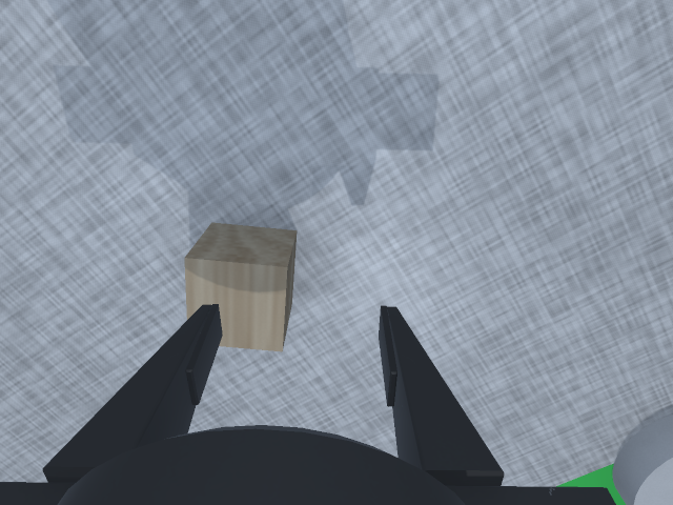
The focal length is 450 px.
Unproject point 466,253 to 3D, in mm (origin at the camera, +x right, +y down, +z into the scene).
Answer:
(54, 0, 188)

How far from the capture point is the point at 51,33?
0.16 m

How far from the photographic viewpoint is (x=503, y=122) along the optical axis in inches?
6.58

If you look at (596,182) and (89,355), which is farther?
(89,355)

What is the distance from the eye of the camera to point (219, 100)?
0.17m

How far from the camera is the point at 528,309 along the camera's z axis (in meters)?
0.20

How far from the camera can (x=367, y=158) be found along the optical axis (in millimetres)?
173

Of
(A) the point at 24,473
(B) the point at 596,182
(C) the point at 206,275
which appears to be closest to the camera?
(C) the point at 206,275

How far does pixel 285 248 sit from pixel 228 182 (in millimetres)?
36

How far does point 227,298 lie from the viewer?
0.16m

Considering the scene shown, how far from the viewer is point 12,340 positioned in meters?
0.21

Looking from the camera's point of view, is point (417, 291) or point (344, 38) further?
point (417, 291)

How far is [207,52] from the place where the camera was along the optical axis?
0.522 ft

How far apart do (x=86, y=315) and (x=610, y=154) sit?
22.7 cm

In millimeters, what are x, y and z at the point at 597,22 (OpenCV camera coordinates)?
(88, -78, 154)

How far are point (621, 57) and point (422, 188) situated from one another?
8.1 cm

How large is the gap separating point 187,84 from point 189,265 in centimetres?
6.6
